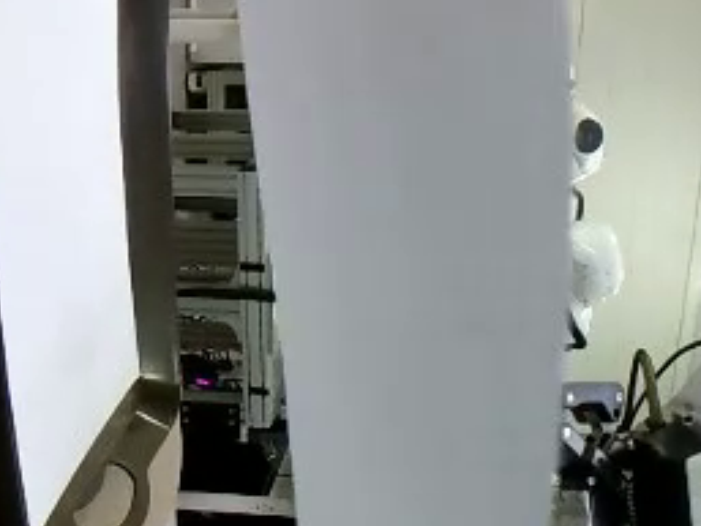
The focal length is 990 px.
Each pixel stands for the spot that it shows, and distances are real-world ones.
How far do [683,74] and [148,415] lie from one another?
4.46 m

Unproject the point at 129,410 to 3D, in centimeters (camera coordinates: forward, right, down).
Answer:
(70.9, -16.4, 10.5)

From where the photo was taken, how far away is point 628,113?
476.8 centimetres

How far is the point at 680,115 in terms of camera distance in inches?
186.59

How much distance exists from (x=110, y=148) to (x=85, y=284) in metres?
0.09

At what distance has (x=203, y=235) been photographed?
2603 mm

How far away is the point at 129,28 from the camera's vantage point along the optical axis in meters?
0.65

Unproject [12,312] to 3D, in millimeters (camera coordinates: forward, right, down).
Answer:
(511, -182, 23)

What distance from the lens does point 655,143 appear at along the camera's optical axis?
4.79 meters

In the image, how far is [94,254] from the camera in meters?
0.63

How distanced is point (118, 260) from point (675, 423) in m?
0.39

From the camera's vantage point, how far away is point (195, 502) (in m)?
2.56

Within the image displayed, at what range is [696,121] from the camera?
4.74 metres

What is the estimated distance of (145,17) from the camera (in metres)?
0.66

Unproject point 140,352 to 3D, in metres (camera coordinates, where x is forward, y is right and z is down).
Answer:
(0.724, -0.157, 0.065)

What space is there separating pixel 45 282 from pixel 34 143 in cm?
8.1
